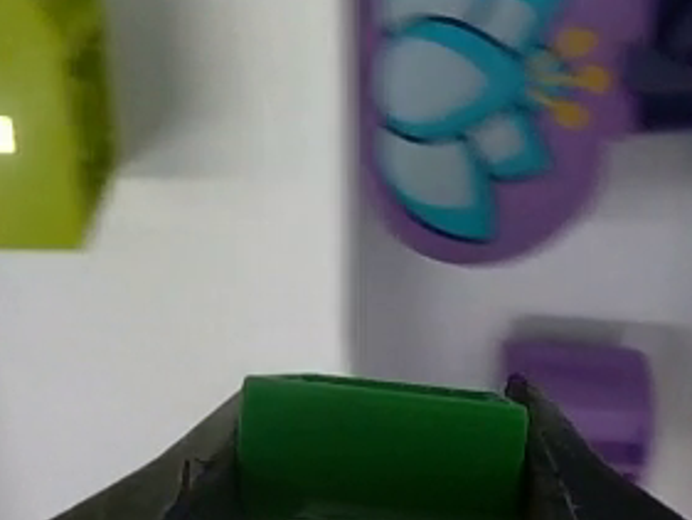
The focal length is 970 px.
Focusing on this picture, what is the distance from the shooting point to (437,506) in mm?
107

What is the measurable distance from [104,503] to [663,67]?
0.379 feet

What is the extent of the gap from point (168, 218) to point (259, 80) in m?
0.033

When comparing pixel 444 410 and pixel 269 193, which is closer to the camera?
pixel 444 410

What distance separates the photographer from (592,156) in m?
0.149

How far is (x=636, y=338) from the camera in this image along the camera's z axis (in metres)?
0.204

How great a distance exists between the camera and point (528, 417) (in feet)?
0.381

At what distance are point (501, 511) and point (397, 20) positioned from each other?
0.230ft

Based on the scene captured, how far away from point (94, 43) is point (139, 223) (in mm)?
41

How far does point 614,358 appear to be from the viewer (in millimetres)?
199

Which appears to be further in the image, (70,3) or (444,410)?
(70,3)

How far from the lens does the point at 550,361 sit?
19.7 cm

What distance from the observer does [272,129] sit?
18.0 cm

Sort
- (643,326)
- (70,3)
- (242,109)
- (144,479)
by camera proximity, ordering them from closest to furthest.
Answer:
1. (144,479)
2. (70,3)
3. (242,109)
4. (643,326)

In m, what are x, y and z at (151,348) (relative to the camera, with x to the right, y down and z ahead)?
(-0.040, 0.018, 0.203)

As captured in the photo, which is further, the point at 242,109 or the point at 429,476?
the point at 242,109

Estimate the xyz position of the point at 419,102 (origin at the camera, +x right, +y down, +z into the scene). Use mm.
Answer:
(11, -23, 144)

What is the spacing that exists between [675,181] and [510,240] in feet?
0.163

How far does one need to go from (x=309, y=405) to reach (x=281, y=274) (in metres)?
0.088

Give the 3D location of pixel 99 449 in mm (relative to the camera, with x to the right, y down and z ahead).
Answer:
(-54, 42, 216)

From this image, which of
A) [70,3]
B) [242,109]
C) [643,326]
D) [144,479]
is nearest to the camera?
[144,479]

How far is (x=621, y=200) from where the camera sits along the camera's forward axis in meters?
0.187

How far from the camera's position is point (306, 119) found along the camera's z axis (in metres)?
0.179
